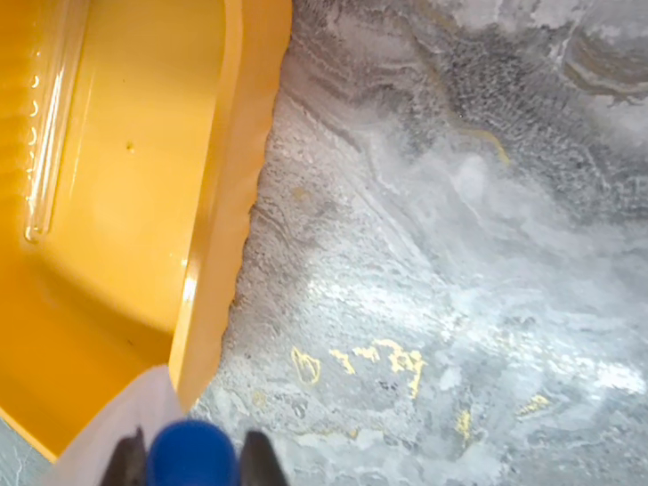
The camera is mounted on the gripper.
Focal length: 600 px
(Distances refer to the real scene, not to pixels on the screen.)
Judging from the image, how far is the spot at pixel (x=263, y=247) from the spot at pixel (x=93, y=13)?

131 millimeters

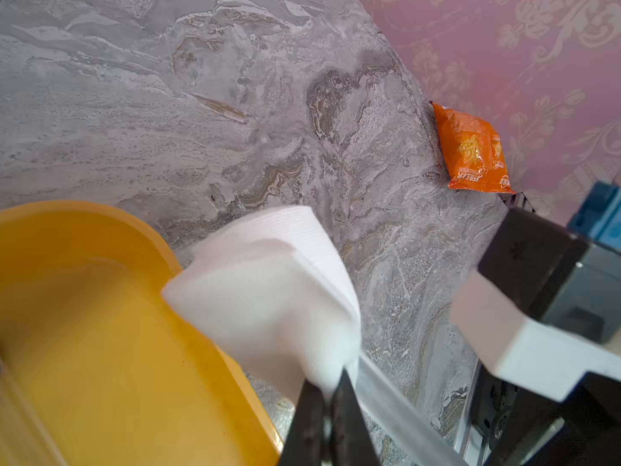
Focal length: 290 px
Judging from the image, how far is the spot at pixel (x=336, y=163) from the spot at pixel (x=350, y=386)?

256 millimeters

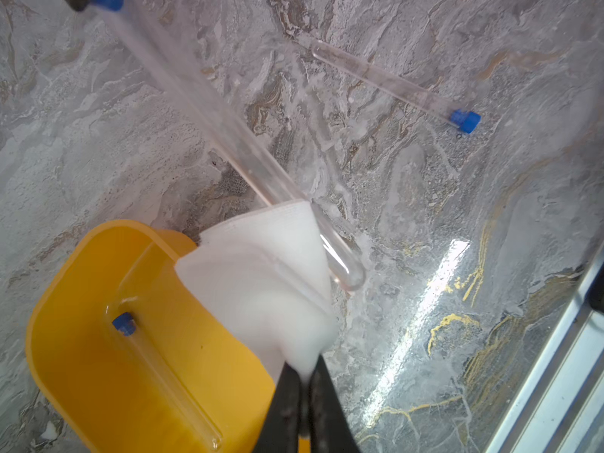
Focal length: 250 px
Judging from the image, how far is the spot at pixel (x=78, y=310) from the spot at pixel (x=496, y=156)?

409 millimeters

